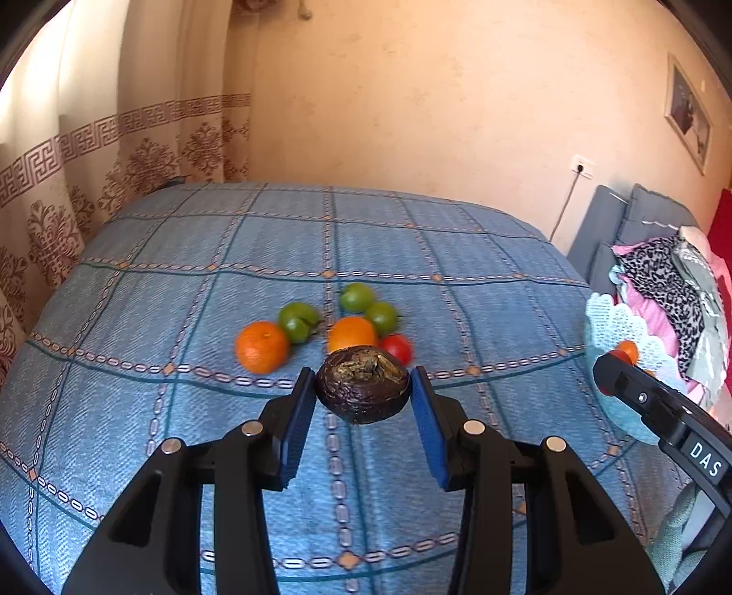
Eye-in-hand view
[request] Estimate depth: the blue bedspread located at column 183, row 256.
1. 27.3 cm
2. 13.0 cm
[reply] 1.
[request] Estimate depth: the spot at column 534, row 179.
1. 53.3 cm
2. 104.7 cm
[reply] 2.
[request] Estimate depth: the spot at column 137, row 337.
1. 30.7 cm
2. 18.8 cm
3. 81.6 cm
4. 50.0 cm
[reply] 2.
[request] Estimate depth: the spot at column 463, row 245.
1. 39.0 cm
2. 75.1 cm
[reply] 1.
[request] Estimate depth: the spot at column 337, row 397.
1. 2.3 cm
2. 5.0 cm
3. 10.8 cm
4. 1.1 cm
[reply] 3.
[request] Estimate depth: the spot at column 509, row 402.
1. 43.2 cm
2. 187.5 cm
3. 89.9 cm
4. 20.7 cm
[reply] 4.
